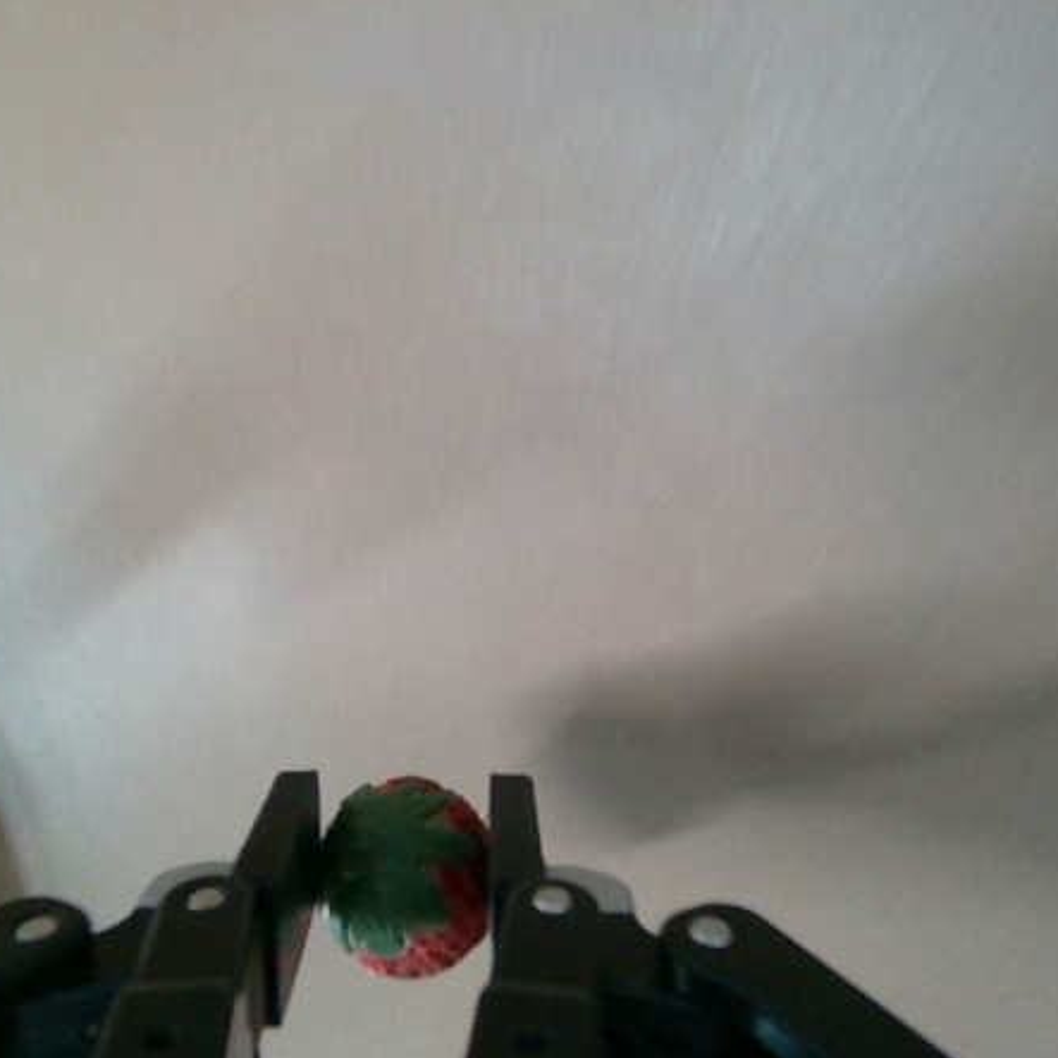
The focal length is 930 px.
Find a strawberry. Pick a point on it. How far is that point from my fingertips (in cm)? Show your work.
Where the fingertips would meet: pixel (408, 829), depth ≈ 16.4 cm
Strawberry: pixel (404, 877), depth ≈ 14.0 cm
Forward = object depth - fingertip depth = 14.0 - 16.4 = -2.4 cm
Right of the fingertips ≈ 0.1 cm
Down from the fingertips ≈ -0.1 cm
Straight-line distance = √(forward² + right² + down²) = √((-2.4)² + 0.1² + (-0.1)²) = 2.4 cm
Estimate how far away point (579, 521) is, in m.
0.18
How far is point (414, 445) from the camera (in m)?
0.20
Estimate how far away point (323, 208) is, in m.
0.20
